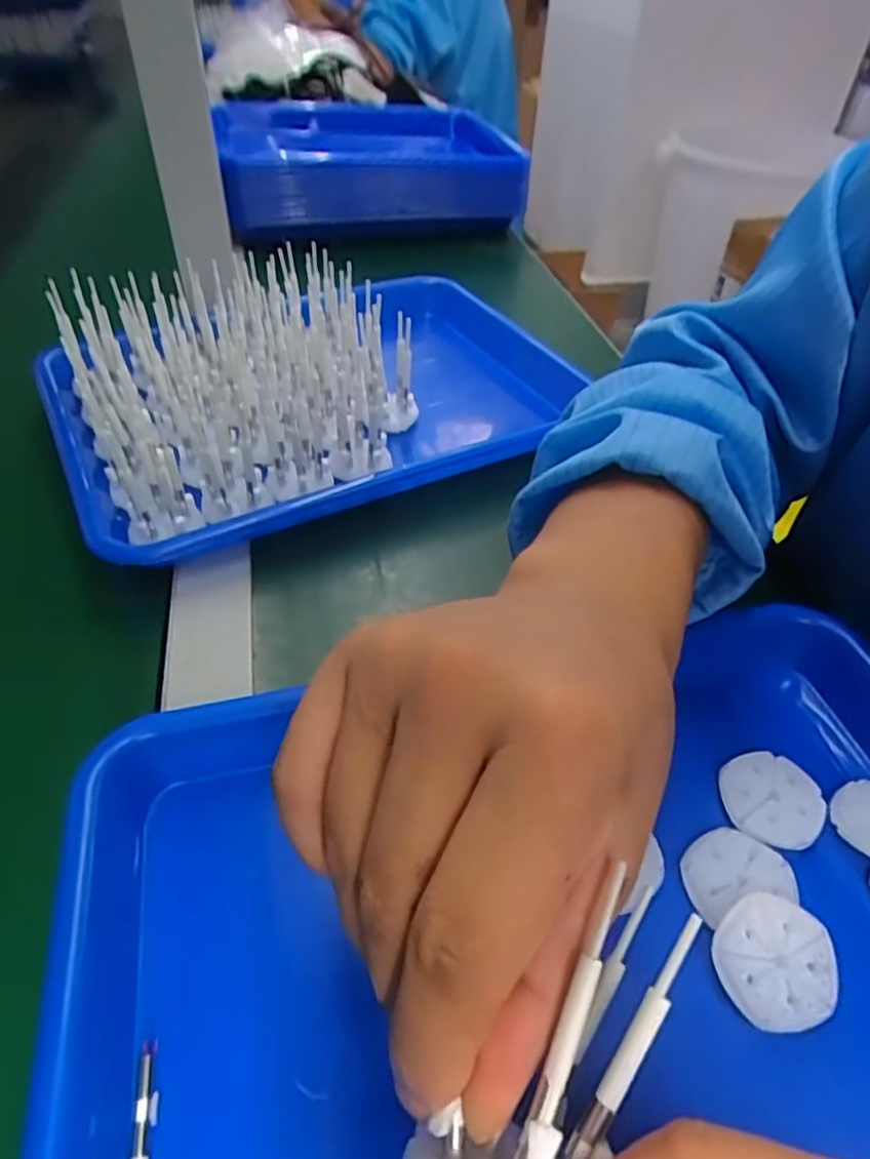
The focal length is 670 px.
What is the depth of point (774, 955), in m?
0.217
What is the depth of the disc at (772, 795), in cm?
26.3
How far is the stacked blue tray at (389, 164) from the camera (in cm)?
76.5
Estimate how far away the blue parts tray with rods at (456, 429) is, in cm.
42.9
